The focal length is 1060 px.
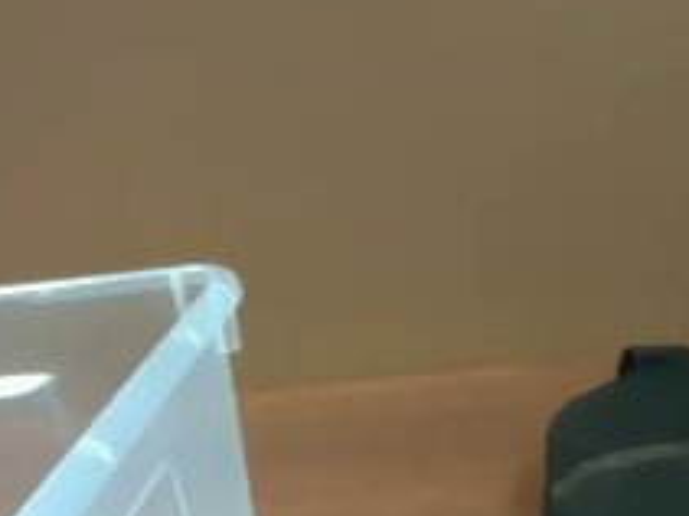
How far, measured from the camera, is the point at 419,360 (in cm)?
63.8

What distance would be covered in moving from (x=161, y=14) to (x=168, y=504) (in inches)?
12.26

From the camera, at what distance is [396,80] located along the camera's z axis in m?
0.580

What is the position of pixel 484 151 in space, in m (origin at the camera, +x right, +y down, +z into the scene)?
(0.079, -0.057, 0.586)

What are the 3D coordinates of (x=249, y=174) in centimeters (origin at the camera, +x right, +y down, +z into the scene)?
(-5.0, -4.5, 61.3)

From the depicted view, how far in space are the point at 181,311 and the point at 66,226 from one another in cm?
22.3

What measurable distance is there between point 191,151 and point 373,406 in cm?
17.4

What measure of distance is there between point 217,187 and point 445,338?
0.156 meters

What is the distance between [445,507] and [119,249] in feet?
0.867

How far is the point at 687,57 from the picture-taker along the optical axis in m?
0.550

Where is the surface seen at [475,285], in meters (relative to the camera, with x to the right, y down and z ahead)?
(0.077, 0.016, 0.615)

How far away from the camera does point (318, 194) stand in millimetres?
610

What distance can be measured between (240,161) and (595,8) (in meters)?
0.210

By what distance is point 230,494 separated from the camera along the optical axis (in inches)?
16.29

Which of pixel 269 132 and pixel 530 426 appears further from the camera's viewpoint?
pixel 269 132

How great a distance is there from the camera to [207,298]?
401 millimetres

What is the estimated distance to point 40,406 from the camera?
0.464m

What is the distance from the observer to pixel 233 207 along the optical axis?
2.041 feet

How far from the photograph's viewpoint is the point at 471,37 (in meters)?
0.566
